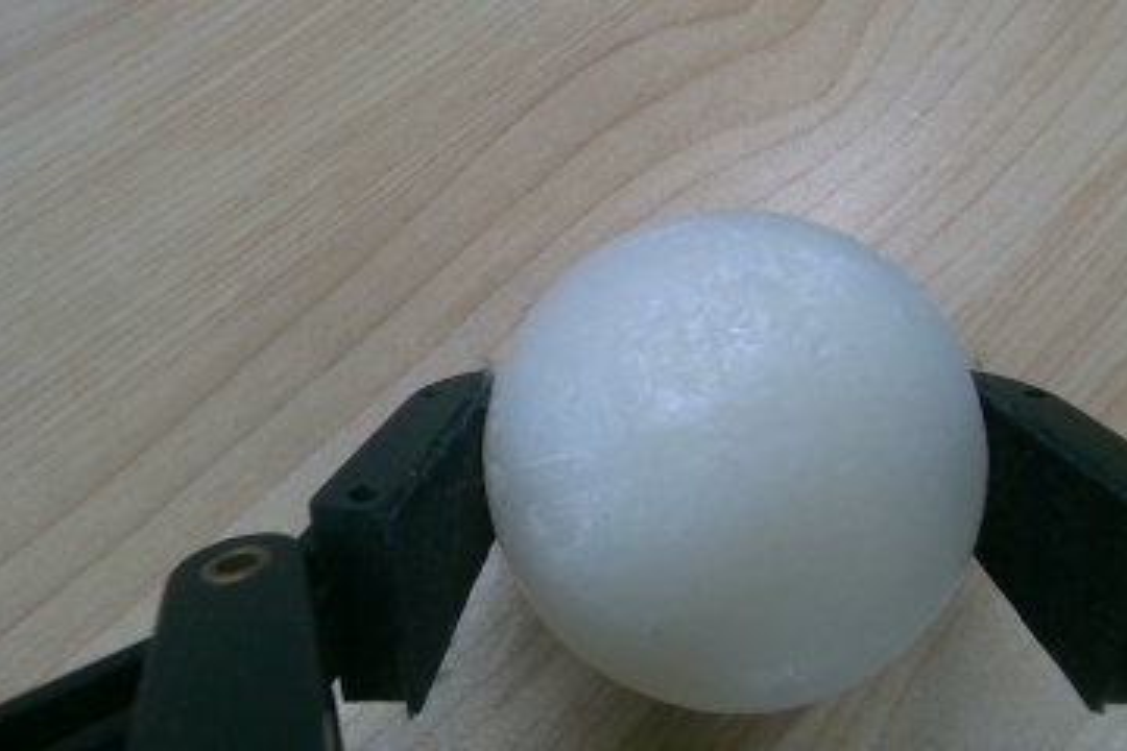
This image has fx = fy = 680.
Operator: Would you mind estimating how wide the white ball at 737,449 is?
Robot: 5.6 centimetres.
Operator: the depth at the white ball at 737,449?
Robot: 6.9 centimetres.
